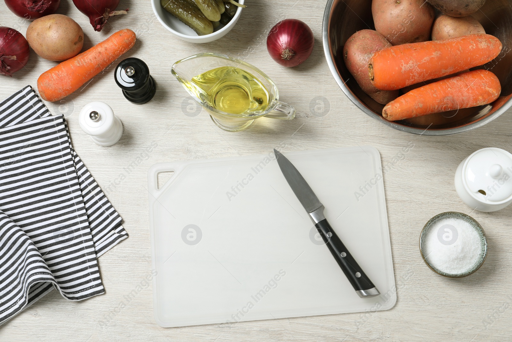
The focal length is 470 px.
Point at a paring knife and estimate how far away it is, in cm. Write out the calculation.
Location: (326, 229)
Opposite edges: (274, 148), (370, 296)
Size in the image = sqrt((370 - 274)**2 + (296 - 148)**2) = 176 px
Real size ~ 20.2 cm
Distance from the camera = focal length * real size / size in the image = 470 * 20.2 / 176 = 53.9 cm
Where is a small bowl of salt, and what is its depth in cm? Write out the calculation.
Location: (453, 244)
Opposite edges: (423, 228), (483, 261)
Size in the image = sqrt((483 - 423)**2 + (261 - 228)**2) = 68 px
Real size ~ 7.6 cm
Distance from the camera = focal length * real size / size in the image = 470 * 7.6 / 68 = 52.5 cm
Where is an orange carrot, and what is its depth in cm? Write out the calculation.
Location: (430, 60)
Opposite edges: (369, 73), (501, 44)
Size in the image = sqrt((501 - 369)**2 + (73 - 44)**2) = 135 px
Real size ~ 13.9 cm
Distance from the camera = focal length * real size / size in the image = 470 * 13.9 / 135 = 48.4 cm
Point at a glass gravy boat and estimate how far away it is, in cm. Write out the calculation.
Location: (221, 116)
Opposite edges: (174, 64), (290, 119)
Size in the image = sqrt((290 - 174)**2 + (119 - 64)**2) = 128 px
Real size ~ 14.4 cm
Distance from the camera = focal length * real size / size in the image = 470 * 14.4 / 128 = 52.9 cm
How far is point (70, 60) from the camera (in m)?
0.569
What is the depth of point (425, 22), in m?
0.504
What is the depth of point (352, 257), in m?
0.537
